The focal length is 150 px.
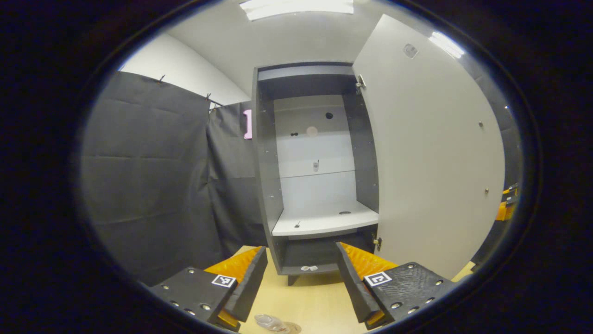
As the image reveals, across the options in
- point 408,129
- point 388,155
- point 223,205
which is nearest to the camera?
point 408,129

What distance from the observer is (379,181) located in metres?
0.41

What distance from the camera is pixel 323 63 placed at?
1.299 ft

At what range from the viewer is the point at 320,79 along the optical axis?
0.45 metres

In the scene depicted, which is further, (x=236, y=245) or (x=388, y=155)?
(x=236, y=245)

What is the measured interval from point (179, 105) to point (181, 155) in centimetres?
46.5

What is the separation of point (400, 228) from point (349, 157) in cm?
44.4

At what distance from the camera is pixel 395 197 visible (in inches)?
12.64

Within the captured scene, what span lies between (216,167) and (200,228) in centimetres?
55.5

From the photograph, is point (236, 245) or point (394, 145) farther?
point (236, 245)

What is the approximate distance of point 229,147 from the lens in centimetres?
107.0

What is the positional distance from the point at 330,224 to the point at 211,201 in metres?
0.98

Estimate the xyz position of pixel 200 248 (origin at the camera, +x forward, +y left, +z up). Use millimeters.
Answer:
(763, 692, -668)

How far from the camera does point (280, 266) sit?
42.8cm

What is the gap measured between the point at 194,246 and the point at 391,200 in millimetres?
1182

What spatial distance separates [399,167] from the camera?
0.30 m

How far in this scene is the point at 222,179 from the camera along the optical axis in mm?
1013

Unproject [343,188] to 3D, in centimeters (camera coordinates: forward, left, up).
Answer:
(68.2, -23.3, -11.1)

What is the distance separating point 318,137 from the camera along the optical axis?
2.158 feet

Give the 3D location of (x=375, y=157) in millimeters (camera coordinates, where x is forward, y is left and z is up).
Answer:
(424, -257, 39)

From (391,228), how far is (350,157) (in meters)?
0.42

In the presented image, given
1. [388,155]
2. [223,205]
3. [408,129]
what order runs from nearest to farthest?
[408,129] < [388,155] < [223,205]

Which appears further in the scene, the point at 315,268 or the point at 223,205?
the point at 223,205
